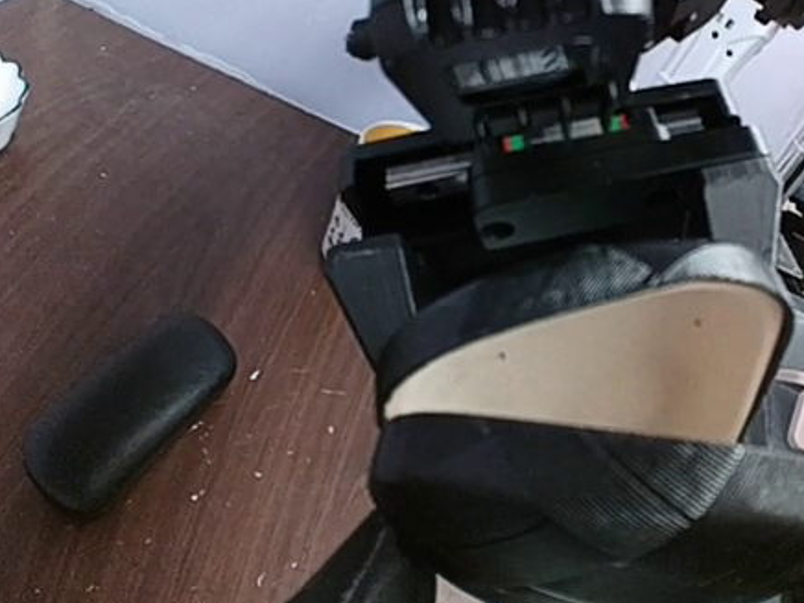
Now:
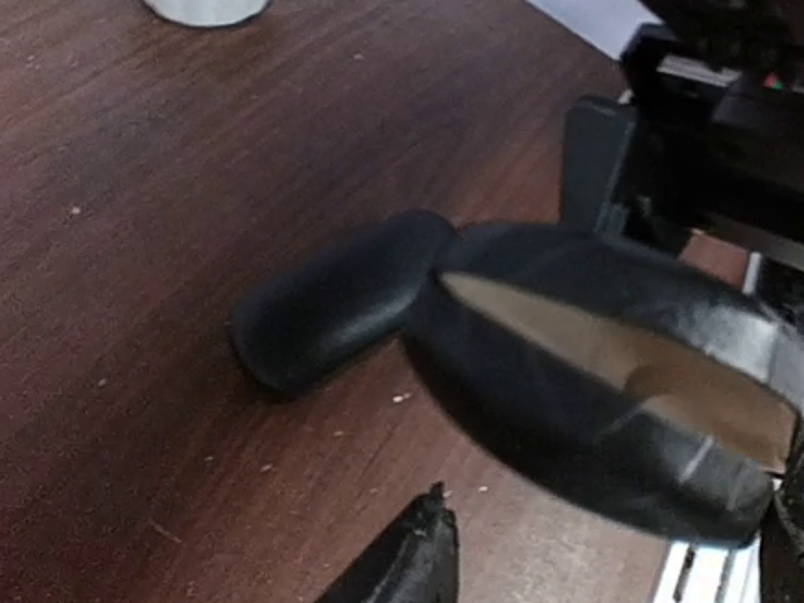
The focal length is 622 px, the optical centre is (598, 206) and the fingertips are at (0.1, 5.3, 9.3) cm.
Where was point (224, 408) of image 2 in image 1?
[39, 539]
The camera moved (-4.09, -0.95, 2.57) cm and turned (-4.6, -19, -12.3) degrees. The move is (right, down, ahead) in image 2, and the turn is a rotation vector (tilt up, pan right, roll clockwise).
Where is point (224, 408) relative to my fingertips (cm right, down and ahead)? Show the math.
In image 1: (39, 539)
Lens distortion: too large to triangulate
Depth by eye ≈ 27.0 cm
Right of the camera ≈ -19.4 cm
Down from the camera ≈ 10.4 cm
Offset = (right, down, depth) - fingertips = (-19.4, 10.4, 27.0) - (0.1, 5.3, 9.3) = (-19.5, 5.1, 17.7) cm
Between the fingers? no
